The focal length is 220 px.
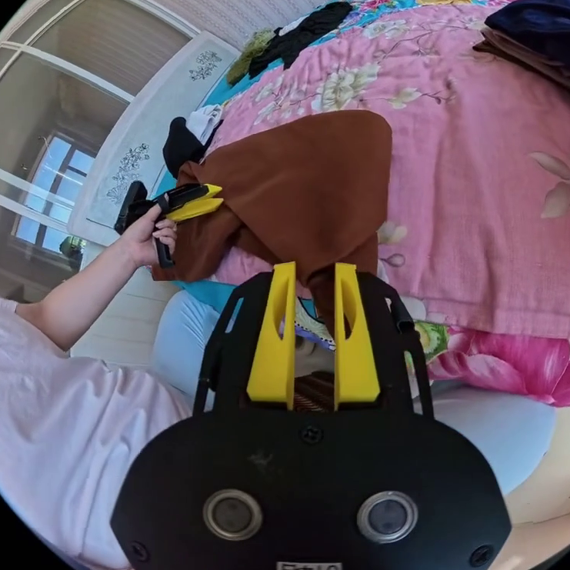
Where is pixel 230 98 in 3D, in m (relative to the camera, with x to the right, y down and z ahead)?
(-0.268, -0.790, 0.711)

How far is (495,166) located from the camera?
107mm

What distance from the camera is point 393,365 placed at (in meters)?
0.064

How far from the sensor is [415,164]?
164mm

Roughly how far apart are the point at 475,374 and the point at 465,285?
7.4cm

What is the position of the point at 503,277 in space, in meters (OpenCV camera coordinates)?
(0.156, -0.001, 0.104)

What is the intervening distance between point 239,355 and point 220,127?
0.798m

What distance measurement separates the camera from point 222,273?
1.243 feet

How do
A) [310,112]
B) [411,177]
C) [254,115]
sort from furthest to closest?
[254,115], [310,112], [411,177]

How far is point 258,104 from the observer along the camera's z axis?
1.518 ft

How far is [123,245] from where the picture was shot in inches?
11.85

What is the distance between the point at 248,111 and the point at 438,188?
23.20 inches

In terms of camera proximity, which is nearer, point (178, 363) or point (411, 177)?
point (411, 177)

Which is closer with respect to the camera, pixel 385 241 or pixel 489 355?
pixel 489 355

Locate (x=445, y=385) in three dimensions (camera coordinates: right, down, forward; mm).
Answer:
(146, 99, 155)

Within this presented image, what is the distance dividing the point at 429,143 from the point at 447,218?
89 millimetres

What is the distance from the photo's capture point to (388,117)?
0.619ft

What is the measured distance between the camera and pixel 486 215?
11.4 centimetres

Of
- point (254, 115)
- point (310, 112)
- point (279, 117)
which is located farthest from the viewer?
point (254, 115)

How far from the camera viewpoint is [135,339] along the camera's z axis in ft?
3.822

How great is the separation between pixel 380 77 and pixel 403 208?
25.1 cm

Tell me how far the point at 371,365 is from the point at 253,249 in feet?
0.834

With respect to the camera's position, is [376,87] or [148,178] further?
[148,178]
